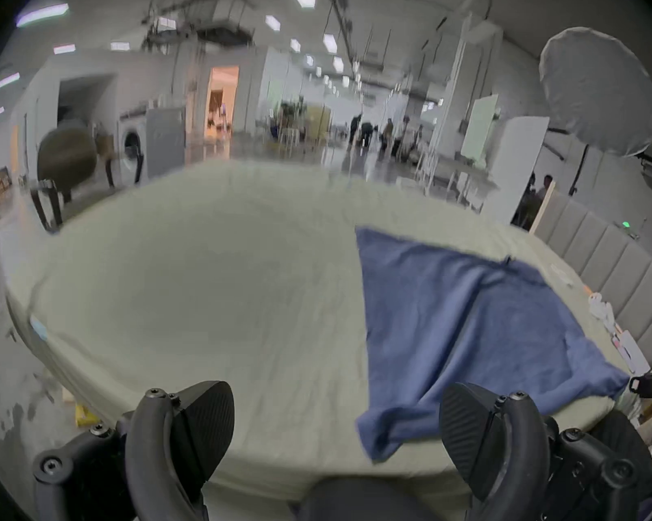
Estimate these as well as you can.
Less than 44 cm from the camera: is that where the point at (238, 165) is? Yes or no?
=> no
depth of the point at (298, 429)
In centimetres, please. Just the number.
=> 17.1
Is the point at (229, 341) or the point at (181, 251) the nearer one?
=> point at (229, 341)
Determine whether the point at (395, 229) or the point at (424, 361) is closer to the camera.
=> point at (424, 361)
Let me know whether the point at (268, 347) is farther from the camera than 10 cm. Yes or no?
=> yes
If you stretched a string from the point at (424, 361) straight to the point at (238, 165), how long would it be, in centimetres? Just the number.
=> 103.5
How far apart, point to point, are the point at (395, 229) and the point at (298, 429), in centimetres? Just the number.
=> 52.1
